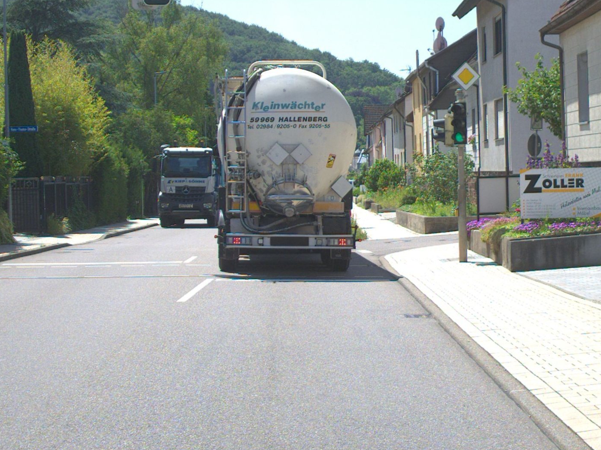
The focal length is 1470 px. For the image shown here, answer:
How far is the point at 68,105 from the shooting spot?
54.0m

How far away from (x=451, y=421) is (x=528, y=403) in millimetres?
891

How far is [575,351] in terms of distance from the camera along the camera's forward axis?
1305 cm

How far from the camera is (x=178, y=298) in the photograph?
20872 mm

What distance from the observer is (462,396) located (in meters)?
11.0

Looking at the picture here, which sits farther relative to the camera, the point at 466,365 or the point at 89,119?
the point at 89,119

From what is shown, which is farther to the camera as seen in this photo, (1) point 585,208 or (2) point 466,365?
(1) point 585,208

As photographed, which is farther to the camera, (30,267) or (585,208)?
(30,267)

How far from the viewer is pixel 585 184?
2667cm

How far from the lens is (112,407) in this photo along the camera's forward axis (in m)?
10.5

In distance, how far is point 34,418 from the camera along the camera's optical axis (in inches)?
389

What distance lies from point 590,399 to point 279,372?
3036 mm

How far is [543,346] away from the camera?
13673 millimetres

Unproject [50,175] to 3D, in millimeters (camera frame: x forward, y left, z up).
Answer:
(51049, 8657, 1707)

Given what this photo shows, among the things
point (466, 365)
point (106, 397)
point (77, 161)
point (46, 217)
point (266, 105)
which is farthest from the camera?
point (77, 161)

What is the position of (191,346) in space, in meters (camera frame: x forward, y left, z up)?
(14.41, 1.06, -1.18)

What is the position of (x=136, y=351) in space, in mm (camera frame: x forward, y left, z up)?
(13931, 1547, -1195)

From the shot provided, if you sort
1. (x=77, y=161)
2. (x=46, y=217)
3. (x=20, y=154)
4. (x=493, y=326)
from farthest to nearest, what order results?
(x=77, y=161), (x=46, y=217), (x=20, y=154), (x=493, y=326)

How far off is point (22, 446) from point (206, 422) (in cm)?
133

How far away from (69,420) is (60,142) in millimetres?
43799

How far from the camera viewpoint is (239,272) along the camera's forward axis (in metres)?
28.0

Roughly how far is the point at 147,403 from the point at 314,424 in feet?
5.46

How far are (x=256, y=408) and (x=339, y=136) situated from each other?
1571 centimetres
